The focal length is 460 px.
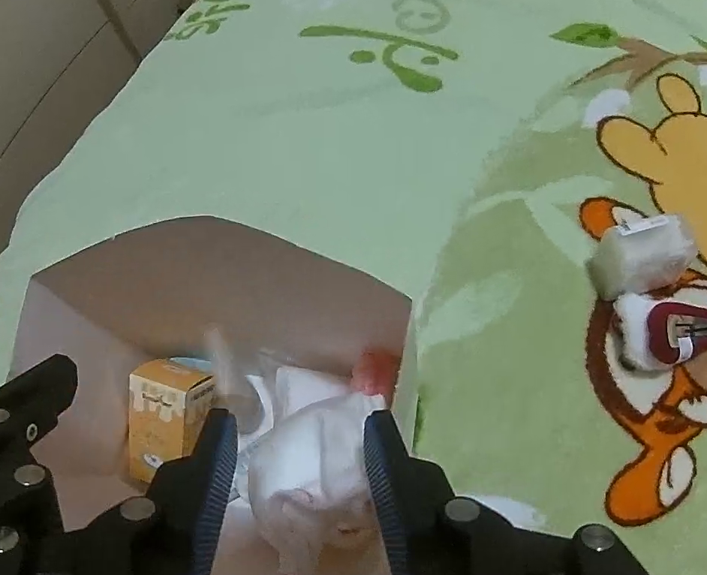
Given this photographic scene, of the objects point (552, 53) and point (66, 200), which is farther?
point (552, 53)

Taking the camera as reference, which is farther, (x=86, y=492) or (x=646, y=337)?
(x=646, y=337)

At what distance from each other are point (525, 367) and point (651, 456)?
12.6cm

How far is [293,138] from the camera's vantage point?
1.396 feet

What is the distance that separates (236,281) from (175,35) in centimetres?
51.3

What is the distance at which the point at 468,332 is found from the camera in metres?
0.33

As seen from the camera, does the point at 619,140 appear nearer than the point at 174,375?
No

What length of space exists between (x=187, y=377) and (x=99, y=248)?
0.11 meters

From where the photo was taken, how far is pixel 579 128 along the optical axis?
408mm

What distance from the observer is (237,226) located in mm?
187

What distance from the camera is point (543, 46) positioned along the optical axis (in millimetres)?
464

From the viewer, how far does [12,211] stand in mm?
891

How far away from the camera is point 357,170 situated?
1.321 ft

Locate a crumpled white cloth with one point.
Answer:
(307, 456)

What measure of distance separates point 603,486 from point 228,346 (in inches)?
10.99

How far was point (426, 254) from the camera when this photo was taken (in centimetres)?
36.3

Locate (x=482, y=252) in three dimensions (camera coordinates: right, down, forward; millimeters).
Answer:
(104, -28, 359)

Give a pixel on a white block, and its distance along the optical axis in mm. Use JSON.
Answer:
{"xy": [644, 254], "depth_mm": 295}

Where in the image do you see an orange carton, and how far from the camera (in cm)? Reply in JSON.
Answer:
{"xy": [161, 409], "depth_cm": 26.7}

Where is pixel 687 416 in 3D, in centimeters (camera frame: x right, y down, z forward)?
(26.7, 9.7, 28.4)

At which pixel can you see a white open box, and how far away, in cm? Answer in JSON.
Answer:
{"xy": [52, 307], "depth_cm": 20.4}
